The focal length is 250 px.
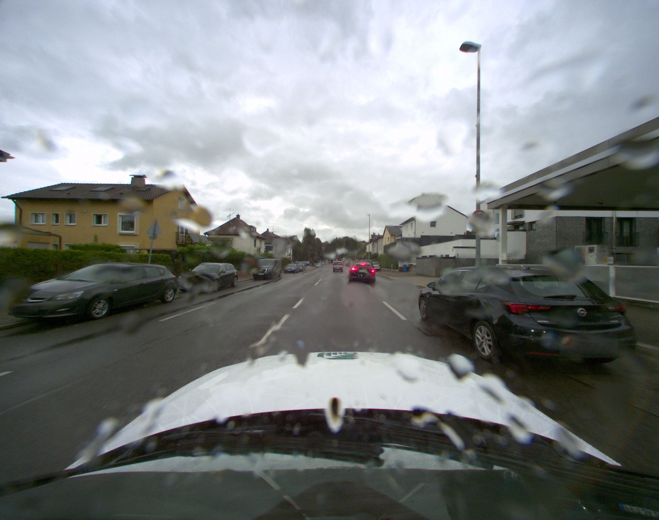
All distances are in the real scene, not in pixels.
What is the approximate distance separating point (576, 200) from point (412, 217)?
101 ft

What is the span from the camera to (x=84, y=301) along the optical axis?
6.45 meters

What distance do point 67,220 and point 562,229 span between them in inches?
1656

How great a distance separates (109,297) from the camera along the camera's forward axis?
7.03m

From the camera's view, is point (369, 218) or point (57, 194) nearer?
point (57, 194)

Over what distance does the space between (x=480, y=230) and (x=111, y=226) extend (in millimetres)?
38116

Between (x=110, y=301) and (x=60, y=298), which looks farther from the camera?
(x=110, y=301)

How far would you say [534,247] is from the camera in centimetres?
2113

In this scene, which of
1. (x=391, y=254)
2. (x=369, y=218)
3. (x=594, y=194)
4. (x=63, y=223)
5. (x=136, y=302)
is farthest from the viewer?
(x=369, y=218)

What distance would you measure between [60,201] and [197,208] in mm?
11039

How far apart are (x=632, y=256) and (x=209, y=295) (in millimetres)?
29892

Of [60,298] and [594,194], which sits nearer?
[60,298]

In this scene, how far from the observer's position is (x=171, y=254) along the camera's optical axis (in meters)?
16.8

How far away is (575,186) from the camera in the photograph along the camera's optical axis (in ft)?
35.3

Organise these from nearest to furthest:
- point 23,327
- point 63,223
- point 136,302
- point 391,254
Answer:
point 23,327, point 136,302, point 63,223, point 391,254

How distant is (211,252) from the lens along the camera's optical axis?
19124mm

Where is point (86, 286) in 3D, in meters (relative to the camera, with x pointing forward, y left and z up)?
(6.62, 6.66, -0.74)

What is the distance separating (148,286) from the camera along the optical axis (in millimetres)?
8390

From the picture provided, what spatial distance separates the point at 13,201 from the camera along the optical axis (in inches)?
855

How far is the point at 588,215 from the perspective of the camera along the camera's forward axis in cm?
1886

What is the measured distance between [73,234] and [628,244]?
4648 centimetres

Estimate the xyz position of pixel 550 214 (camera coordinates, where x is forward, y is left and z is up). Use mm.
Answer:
(19536, -17160, 3421)

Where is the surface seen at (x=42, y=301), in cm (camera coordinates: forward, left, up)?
(603, 715, -103)
